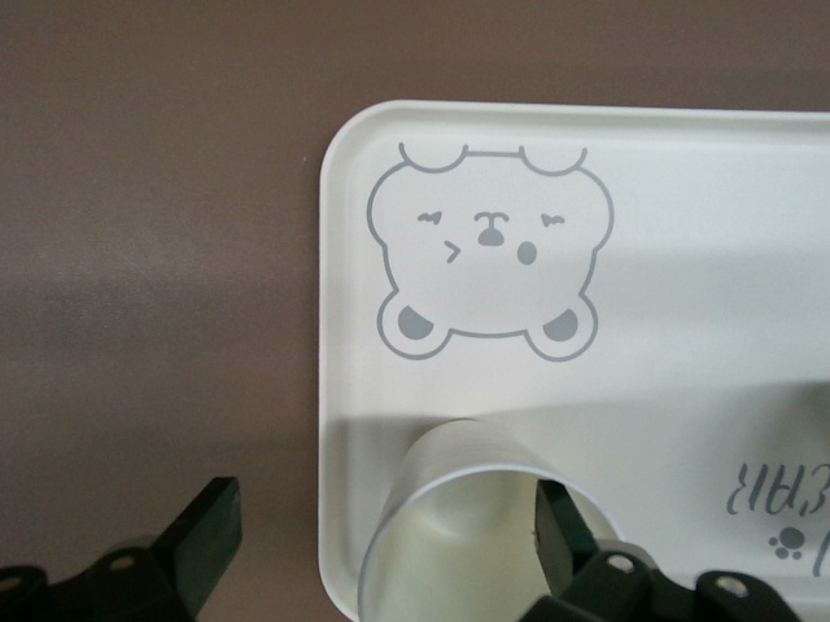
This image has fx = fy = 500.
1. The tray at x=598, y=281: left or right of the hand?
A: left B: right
B
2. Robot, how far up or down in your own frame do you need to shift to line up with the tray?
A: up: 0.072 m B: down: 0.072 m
A
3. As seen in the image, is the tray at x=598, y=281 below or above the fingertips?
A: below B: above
B
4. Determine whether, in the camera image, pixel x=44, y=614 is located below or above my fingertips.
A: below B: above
A
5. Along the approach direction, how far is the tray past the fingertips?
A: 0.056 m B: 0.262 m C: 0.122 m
A
